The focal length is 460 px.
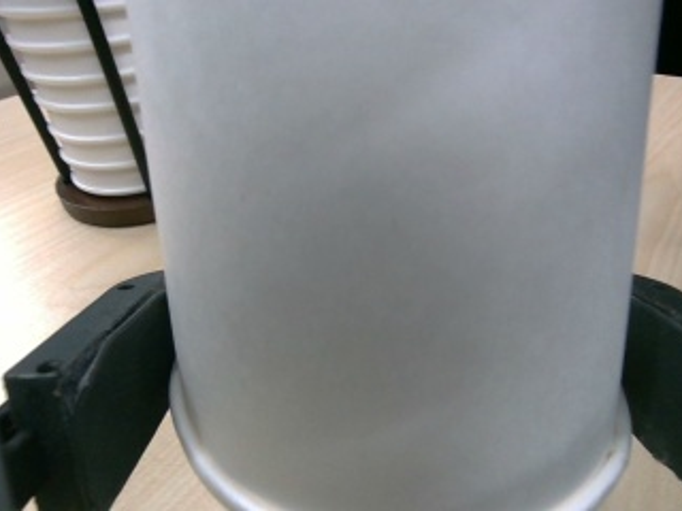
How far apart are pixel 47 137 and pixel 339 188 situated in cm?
26.8

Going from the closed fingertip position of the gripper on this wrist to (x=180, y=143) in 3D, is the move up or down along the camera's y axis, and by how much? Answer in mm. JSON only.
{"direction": "up", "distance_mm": 21}

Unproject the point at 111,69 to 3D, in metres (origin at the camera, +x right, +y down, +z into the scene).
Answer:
(-0.104, -0.084, 0.209)

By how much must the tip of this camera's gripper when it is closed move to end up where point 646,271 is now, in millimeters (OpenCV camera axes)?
(124, -1, 87)

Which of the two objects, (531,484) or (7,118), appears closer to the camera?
(531,484)

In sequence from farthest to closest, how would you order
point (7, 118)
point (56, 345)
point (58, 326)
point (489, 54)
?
point (7, 118)
point (58, 326)
point (56, 345)
point (489, 54)

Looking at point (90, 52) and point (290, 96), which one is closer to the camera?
point (290, 96)

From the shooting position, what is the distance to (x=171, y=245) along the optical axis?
64mm

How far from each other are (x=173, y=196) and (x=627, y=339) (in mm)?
74

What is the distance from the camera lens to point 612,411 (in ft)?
0.233

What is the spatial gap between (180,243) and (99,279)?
18.6cm

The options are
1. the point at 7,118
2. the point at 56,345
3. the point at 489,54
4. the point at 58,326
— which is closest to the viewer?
the point at 489,54

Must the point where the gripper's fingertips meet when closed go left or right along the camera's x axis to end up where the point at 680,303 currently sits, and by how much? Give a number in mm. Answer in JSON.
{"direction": "right", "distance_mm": 43}

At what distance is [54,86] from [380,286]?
237 millimetres

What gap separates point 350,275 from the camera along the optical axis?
50 mm

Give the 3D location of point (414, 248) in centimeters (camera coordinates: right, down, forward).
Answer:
(0.8, -0.1, 4.9)

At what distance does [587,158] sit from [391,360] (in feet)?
0.103

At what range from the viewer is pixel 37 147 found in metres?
0.351

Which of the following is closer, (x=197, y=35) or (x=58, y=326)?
(x=197, y=35)

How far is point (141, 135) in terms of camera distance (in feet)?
0.763

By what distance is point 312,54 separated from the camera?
1.70 inches

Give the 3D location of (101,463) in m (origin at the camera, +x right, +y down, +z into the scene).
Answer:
(-0.034, 0.030, 0.066)

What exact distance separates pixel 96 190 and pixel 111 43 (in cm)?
8.0

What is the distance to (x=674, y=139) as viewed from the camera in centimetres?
29.5

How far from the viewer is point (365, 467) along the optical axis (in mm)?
59

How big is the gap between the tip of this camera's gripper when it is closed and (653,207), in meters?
0.199

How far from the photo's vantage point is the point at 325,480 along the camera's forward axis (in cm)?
6.0
